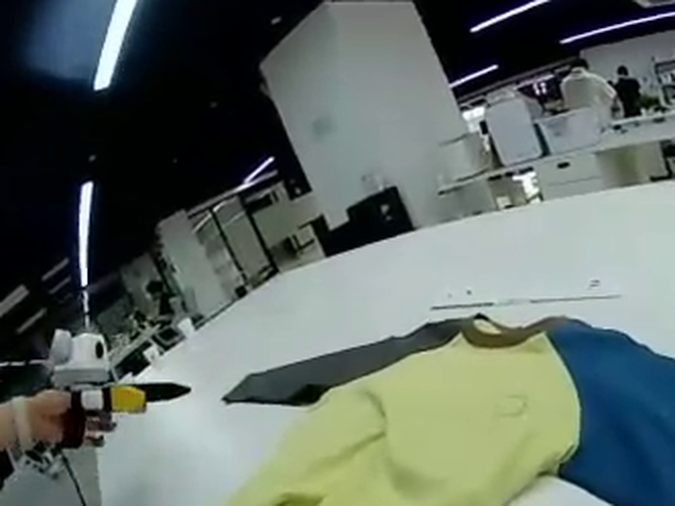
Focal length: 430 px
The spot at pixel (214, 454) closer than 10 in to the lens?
No.
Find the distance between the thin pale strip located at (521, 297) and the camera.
The thin pale strip located at (521, 297) sits about 20.2 in away.
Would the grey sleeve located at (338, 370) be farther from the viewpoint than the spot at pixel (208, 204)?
No.
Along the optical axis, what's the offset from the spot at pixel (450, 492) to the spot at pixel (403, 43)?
119.3 in behind.
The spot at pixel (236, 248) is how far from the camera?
Depth: 248.3 in.
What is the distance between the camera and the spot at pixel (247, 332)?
Roughly 46.4 in from the viewpoint.
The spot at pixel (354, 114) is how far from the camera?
119.9 in, roughly.
